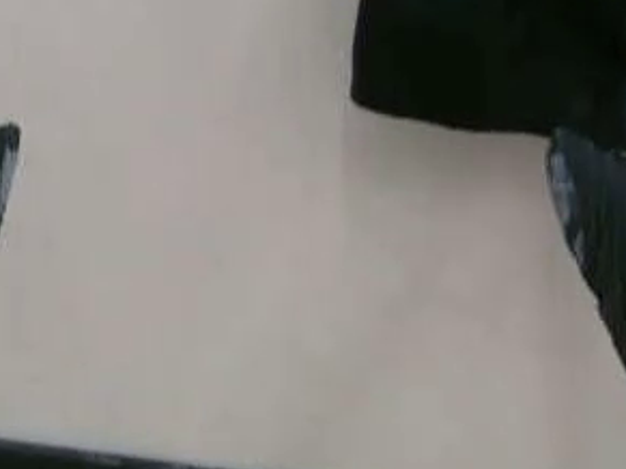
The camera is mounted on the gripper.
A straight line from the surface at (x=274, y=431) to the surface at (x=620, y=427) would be 29.3 cm long.
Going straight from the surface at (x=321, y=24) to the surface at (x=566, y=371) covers 30.2 cm.
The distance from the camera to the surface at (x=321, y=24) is 54.6 cm.
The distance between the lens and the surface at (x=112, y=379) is 60.6 cm.
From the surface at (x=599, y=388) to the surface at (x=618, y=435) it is 3.8 cm.
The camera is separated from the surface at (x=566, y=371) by 62.3 cm.
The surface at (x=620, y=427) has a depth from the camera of 63.7 cm.
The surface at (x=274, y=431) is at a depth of 62.4 cm.
